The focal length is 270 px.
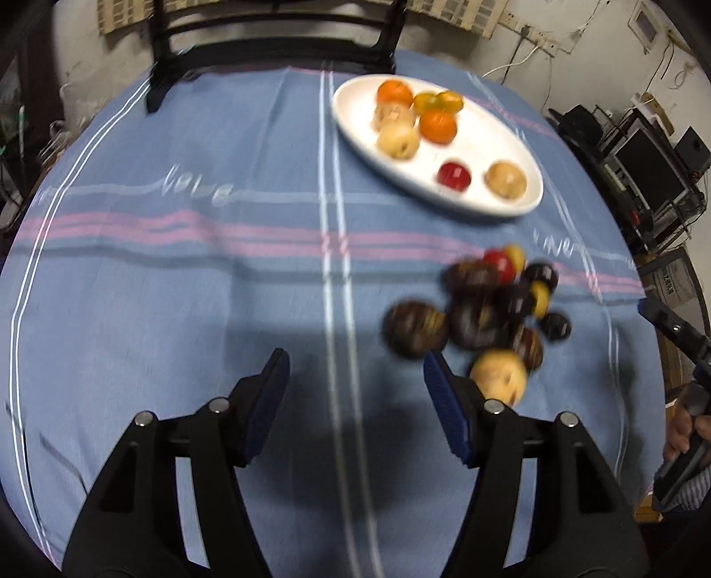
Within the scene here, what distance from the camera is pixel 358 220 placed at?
20.8 centimetres

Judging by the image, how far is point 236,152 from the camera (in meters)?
0.213

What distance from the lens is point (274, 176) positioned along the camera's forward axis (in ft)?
0.690

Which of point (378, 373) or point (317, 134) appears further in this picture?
point (317, 134)

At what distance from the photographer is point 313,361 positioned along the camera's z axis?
0.513ft

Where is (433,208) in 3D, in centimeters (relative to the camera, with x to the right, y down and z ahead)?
(6.9, -6.6, 23.1)

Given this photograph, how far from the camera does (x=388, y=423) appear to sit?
14.8 centimetres

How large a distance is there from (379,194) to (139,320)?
0.209m

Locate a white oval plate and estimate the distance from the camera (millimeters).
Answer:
(529, 195), 241 millimeters

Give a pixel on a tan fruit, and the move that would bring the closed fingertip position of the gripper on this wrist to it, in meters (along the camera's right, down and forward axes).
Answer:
(499, 375), offset (0.090, 0.024, 0.016)

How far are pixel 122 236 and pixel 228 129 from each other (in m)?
0.150

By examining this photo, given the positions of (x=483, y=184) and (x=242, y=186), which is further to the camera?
(x=483, y=184)

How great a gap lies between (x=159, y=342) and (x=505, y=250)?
271 millimetres

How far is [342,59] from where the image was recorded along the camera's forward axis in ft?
1.007

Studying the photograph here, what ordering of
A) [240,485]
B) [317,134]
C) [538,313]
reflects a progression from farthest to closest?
[317,134], [538,313], [240,485]

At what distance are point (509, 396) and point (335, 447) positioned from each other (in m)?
0.110

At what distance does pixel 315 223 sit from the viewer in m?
0.199

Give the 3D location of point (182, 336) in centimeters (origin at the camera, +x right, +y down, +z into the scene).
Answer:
(-10.5, 3.3, 14.0)

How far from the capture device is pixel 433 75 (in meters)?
0.380
